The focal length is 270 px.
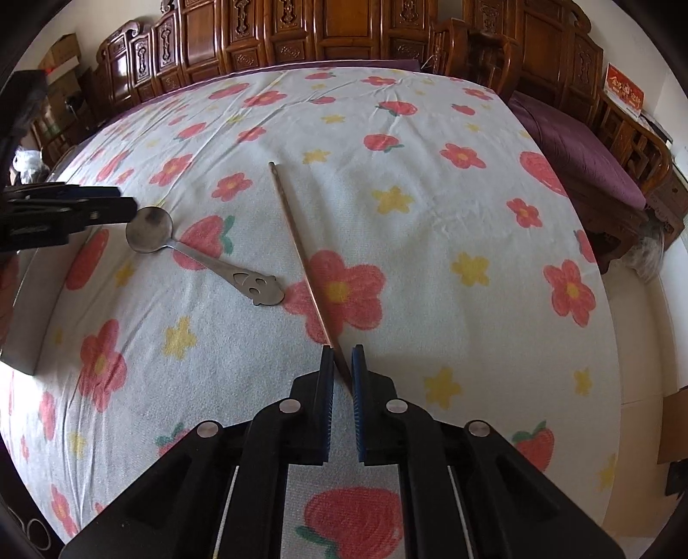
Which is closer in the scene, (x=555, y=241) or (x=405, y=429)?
(x=405, y=429)

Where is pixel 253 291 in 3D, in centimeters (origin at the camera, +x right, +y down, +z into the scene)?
(-5.2, 0.1, 14.9)

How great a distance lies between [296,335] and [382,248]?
7.3 cm

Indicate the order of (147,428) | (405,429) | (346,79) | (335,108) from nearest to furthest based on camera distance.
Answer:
(405,429)
(147,428)
(335,108)
(346,79)

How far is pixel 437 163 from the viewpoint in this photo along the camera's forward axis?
0.203 metres

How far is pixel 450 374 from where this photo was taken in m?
0.122

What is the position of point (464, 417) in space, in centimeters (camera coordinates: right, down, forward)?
(6.1, 6.3, 11.1)

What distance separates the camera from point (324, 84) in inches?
12.46

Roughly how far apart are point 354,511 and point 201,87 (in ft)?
2.395

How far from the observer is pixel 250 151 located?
224 mm

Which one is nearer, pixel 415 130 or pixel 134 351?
pixel 134 351

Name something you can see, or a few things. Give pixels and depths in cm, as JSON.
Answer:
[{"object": "spoon", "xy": [193, 254], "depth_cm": 16.5}, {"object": "chopstick", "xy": [300, 254], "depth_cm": 16.0}, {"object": "tabletop", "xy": [430, 206], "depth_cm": 17.6}]

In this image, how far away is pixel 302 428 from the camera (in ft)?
0.237

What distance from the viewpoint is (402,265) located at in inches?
6.04

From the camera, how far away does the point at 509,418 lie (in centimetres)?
10.7

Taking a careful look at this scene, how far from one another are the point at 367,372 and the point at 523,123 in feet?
2.286

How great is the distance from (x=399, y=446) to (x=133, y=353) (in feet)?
0.552

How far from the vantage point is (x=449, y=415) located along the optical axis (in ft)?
0.368
